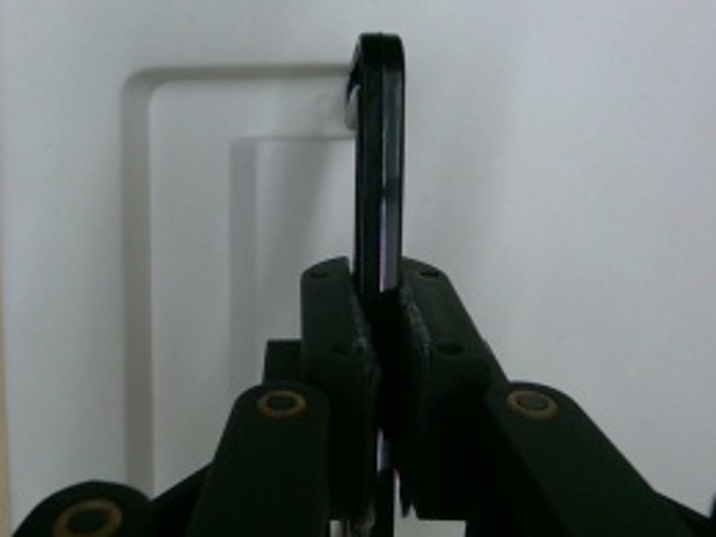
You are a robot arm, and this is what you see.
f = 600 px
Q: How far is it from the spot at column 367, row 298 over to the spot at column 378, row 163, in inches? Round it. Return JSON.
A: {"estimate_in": 1}
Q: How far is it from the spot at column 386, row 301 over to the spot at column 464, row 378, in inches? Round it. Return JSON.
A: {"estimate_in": 1}
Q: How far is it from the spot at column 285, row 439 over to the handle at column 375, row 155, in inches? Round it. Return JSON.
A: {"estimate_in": 2}
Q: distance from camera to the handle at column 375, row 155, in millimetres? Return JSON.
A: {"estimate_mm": 94}
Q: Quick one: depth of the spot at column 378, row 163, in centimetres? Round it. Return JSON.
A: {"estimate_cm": 9}
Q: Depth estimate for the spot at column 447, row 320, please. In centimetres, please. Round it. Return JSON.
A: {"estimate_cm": 9}
